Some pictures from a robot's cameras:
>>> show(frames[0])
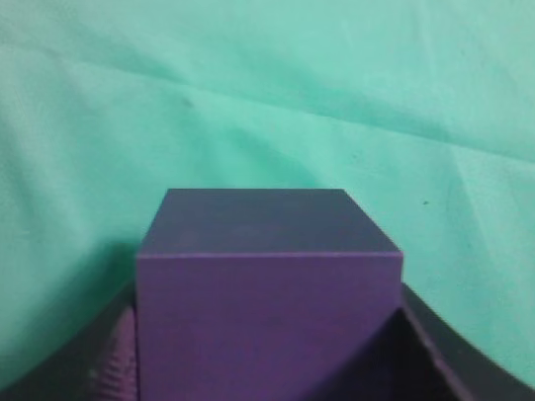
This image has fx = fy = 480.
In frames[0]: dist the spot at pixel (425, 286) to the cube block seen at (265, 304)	6.3 inches
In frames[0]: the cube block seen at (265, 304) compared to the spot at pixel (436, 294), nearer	The cube block seen at (265, 304)
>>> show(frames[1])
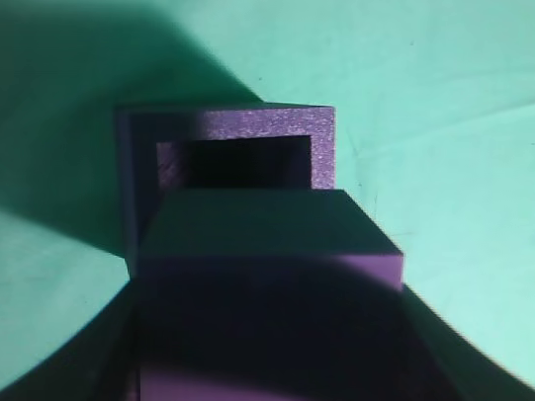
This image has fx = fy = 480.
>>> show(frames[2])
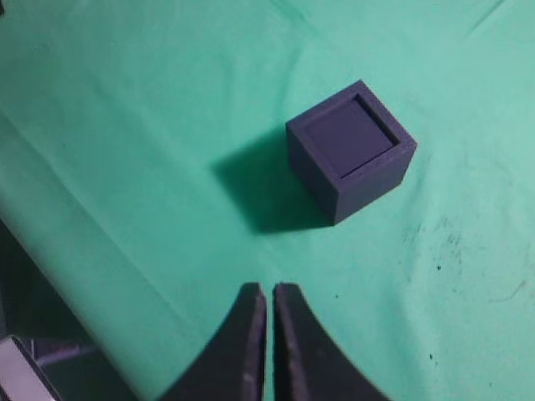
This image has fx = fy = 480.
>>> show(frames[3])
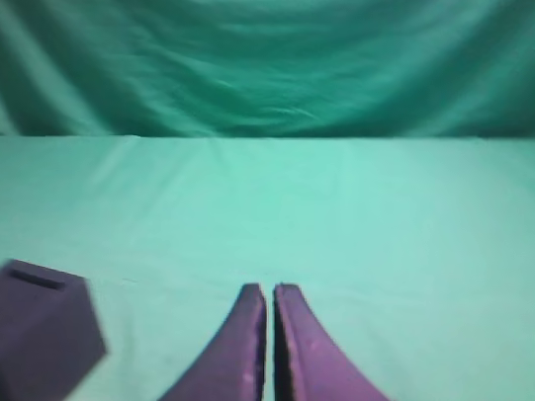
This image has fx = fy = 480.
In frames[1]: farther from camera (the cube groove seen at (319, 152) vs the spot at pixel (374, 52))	The spot at pixel (374, 52)
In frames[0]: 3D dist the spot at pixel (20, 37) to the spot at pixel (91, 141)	2.1 inches
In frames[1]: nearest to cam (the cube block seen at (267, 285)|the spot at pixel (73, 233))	The cube block seen at (267, 285)
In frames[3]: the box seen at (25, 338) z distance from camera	12.9 inches
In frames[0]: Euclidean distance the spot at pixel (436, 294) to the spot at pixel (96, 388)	7.8 inches
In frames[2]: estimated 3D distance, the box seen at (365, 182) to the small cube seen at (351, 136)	1.7 inches
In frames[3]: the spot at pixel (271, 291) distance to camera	4.3 inches
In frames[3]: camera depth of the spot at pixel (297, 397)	2.9 inches
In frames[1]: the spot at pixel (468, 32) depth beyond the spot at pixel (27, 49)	3.6 inches
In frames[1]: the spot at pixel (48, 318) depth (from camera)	10.0 inches
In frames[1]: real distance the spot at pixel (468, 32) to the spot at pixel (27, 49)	10.5 inches
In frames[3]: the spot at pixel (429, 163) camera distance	24.5 inches
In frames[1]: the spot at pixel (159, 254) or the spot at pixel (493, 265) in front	The spot at pixel (159, 254)
